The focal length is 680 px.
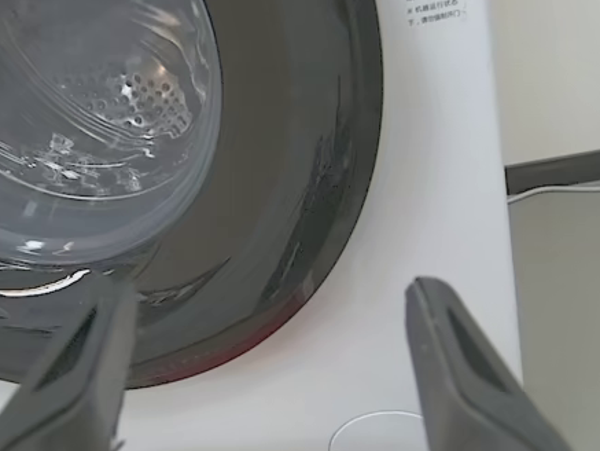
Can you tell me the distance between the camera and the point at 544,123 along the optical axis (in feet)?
2.881

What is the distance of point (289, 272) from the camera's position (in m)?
0.430

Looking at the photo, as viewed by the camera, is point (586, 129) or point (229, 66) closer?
point (229, 66)

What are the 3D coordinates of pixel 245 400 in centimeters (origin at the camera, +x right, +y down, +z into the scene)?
(-4.5, 14.2, 55.2)

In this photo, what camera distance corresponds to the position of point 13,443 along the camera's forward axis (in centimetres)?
7.3

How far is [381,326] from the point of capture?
1.626 ft

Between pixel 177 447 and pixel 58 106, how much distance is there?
12.34 inches

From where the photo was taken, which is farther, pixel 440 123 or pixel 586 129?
pixel 586 129

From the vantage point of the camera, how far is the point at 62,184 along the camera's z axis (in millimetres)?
487

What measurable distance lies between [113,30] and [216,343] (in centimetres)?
22.2

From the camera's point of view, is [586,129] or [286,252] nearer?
[286,252]

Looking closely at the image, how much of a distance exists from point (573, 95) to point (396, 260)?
1.689 ft

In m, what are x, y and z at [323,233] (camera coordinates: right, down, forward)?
(0.014, 0.005, 0.410)

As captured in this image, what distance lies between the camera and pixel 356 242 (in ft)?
1.500

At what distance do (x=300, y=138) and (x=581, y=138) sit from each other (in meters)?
0.628

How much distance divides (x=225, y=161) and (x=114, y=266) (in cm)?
12.2

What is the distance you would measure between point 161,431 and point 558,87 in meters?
0.621

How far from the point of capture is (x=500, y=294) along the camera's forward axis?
470mm

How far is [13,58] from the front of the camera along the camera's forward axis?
0.442 meters

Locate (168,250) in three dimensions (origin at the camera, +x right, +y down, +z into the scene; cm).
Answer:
(-8.8, 1.8, 44.9)

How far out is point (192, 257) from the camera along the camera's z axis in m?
0.445
